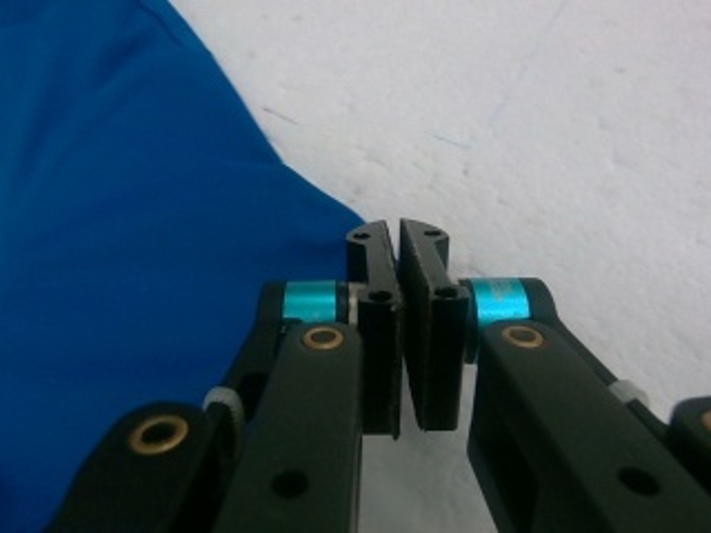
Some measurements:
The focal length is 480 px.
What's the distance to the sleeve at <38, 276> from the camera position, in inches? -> 4.9
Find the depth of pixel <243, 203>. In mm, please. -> 131
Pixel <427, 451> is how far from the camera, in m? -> 0.097
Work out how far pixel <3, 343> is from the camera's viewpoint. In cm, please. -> 11.8
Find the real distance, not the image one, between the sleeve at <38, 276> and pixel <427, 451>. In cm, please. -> 10.8
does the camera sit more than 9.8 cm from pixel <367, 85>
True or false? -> True.
